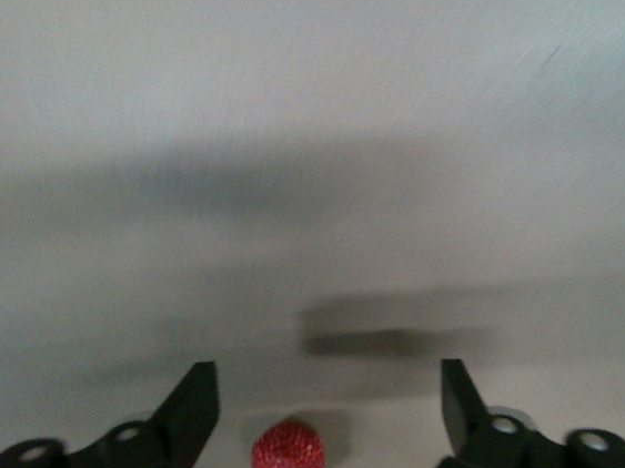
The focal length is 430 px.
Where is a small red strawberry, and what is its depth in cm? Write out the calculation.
Location: (286, 453)
Endpoints: (252, 449), (322, 449)
Apparent size = 322 - 252 = 70 px
Actual size: about 3.2 cm
Depth = focal length * actual size / apparent size = 430 * 3.2 / 70 = 19.7 cm
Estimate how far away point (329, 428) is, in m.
0.20
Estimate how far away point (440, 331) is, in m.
0.18
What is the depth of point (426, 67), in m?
0.16
